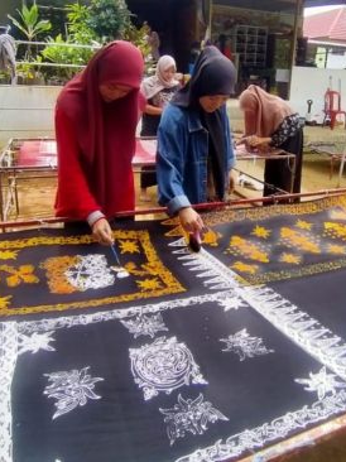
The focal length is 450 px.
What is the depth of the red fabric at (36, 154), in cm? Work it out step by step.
Edge pixels: (15, 154), (57, 154)
Physical size: about 35.0 cm
Size in pixels = 57 - 15 = 42 px
Distance = focal length * physical size / size in pixels = 450 * 35.0 / 42 = 375.0 cm
